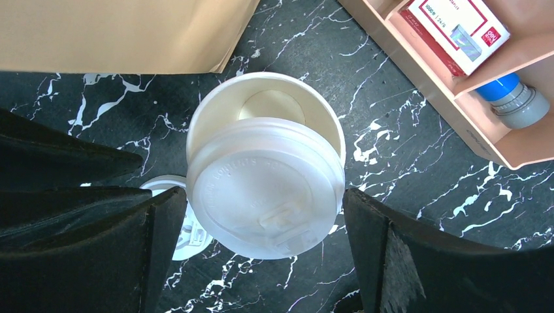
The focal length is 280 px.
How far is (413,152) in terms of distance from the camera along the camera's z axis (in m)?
0.27

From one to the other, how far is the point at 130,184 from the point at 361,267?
245 millimetres

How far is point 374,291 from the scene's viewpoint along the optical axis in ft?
0.34

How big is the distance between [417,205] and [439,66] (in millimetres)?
136

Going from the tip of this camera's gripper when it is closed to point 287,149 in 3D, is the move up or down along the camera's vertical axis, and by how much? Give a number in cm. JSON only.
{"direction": "up", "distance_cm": 2.2}

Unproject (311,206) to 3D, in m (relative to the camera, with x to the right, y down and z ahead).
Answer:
(0.017, 0.024, 0.144)

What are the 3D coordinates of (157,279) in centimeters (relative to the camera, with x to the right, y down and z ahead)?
(-5.0, 5.0, 11.7)

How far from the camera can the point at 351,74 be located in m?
0.25

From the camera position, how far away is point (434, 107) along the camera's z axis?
10.02 inches

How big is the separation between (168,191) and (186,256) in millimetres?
175

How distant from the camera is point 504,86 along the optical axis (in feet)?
0.73

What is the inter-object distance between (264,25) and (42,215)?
0.664ft

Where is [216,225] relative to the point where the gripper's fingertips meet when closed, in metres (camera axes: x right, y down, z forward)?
(-0.025, 0.017, 0.001)

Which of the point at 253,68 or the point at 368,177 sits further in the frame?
the point at 368,177

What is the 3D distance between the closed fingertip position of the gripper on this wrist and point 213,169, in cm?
2.8

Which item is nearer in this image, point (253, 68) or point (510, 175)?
point (253, 68)

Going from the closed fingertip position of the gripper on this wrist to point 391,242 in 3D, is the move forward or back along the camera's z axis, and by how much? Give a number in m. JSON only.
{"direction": "back", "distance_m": 0.060}

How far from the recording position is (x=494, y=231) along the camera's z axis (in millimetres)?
292

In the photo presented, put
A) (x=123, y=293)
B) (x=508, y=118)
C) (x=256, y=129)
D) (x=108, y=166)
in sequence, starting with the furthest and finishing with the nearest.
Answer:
(x=508, y=118) → (x=108, y=166) → (x=256, y=129) → (x=123, y=293)

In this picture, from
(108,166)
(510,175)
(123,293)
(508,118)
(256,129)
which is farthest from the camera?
(510,175)

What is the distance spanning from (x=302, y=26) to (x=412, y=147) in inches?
5.89

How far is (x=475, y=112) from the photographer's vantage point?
0.25m

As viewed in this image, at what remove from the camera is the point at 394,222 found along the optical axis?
0.308 feet

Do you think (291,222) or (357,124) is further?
(357,124)

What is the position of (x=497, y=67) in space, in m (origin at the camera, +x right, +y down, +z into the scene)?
(0.153, -0.064, 0.195)

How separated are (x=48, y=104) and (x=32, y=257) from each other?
0.886ft

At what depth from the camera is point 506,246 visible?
0.973ft
